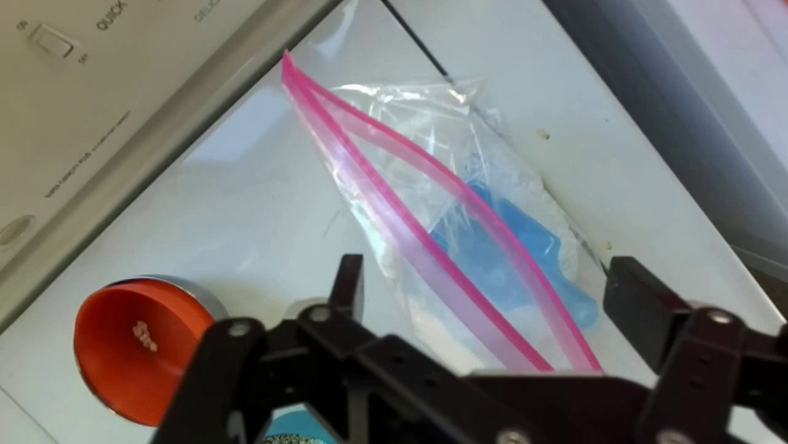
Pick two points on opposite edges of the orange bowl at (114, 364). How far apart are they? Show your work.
Physical size: about 11.3 cm
Edges: (98, 398), (174, 277)
Size in the image = sqrt((174 - 98)^2 + (398 - 277)^2) = 143 px
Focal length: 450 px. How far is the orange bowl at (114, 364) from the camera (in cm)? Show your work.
Distance = focal length * physical size / size in the image = 450 * 11.3 / 143 = 35.6 cm
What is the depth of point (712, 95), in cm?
34.2
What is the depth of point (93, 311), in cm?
35.1
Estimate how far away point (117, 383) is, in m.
0.365
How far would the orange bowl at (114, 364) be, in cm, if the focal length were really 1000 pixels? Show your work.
Distance = focal length * physical size / size in the image = 1000 * 11.3 / 143 = 79.0 cm
